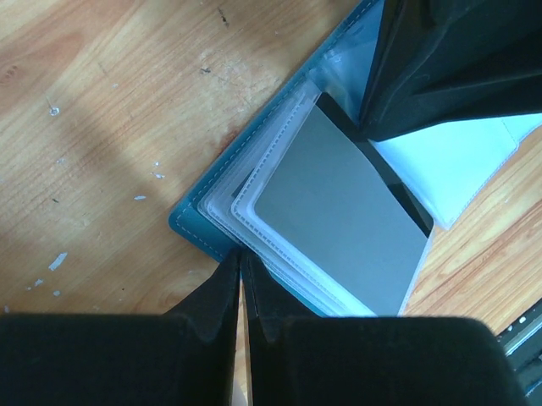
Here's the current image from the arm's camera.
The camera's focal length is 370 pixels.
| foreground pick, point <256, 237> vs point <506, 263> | Point <256, 237>. |
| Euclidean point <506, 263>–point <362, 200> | 0.127 m. |
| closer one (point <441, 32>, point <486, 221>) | Point <441, 32>. |
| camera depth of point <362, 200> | 0.147 m. |
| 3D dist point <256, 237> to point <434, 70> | 0.075 m. |
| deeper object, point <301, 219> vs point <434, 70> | Point <301, 219>. |
